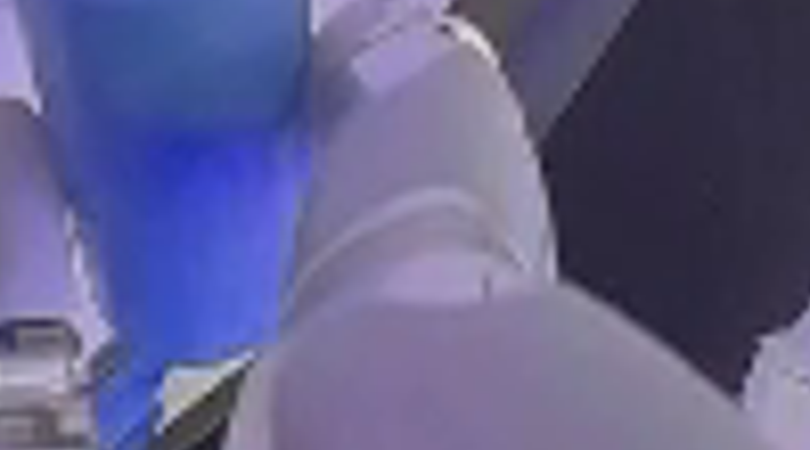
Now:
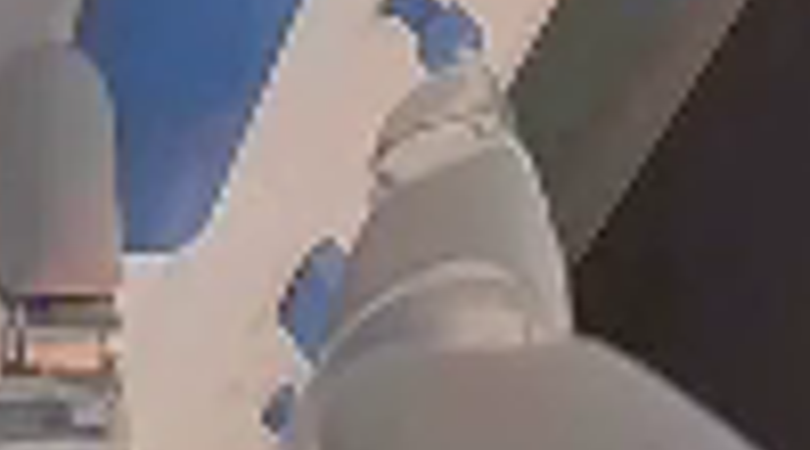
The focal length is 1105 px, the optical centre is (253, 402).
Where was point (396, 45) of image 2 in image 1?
out of view
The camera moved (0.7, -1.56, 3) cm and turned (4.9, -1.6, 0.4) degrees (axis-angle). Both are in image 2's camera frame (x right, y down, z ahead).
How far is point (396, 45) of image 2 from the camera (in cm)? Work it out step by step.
In image 1: out of view, so can't triangulate
Estimated depth: about 25.0 cm
